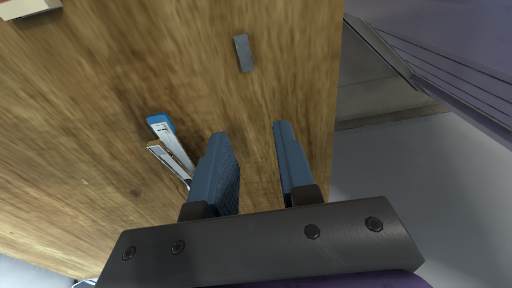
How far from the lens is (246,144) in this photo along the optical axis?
0.201 m

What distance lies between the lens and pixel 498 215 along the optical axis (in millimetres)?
614

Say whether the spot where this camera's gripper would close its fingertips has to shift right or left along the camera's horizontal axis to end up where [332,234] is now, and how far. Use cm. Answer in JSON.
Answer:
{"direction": "right", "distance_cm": 2.3}

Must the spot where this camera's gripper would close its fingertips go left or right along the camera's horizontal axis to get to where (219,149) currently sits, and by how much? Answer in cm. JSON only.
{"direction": "left", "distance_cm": 2.0}

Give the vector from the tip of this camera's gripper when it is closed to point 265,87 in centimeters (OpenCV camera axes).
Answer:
(0.9, -5.0, 2.9)

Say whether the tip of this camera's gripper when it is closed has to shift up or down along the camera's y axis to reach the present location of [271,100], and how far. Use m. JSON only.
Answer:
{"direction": "up", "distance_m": 0.041}

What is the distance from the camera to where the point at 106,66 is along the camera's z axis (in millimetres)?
146

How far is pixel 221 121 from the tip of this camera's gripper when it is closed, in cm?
6.4

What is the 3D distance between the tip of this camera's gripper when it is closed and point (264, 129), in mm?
60

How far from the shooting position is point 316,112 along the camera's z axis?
0.177 metres

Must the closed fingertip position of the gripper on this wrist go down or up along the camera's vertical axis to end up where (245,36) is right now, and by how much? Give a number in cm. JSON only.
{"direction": "up", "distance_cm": 7.5}

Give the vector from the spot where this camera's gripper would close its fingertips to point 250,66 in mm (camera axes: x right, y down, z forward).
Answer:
(-3, -60, 12)

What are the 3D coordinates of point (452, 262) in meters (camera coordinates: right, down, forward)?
(0.564, 0.340, 0.552)

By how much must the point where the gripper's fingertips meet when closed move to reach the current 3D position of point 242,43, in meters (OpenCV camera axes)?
(-0.008, -0.072, 0.002)

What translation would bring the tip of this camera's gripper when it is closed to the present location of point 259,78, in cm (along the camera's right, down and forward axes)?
(0.4, -5.5, 2.4)

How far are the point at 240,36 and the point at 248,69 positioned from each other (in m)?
0.023

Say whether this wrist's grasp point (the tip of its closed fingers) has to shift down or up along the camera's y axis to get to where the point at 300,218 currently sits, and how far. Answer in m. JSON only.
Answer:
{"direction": "down", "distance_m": 0.021}

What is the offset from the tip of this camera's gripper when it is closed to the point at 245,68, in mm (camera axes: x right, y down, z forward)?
(-7, -59, 13)
